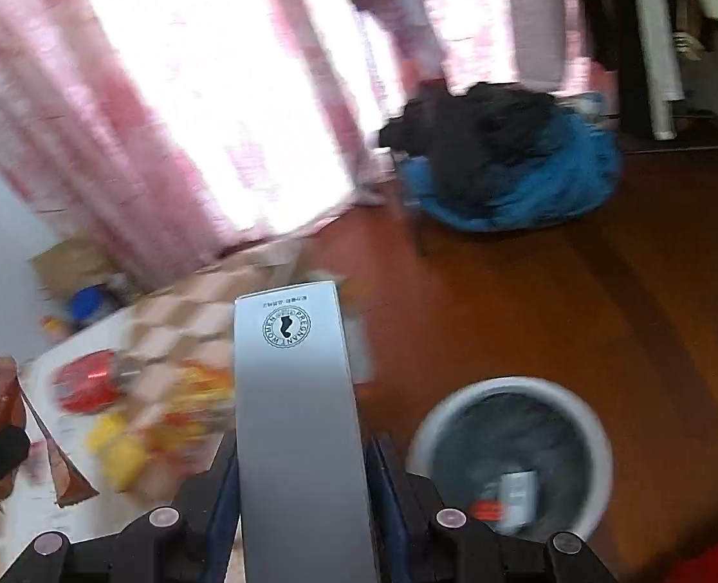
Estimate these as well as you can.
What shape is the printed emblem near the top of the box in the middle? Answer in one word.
Circular

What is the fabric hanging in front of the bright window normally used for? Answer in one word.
Shading

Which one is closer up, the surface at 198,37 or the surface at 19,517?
surface at 19,517

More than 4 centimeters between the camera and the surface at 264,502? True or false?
True.

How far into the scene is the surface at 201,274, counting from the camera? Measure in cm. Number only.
51.8

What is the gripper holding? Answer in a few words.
A tall pale grey box

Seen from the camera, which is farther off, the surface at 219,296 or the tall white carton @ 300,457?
surface at 219,296

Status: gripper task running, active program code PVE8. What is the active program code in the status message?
The active program code is PVE8.

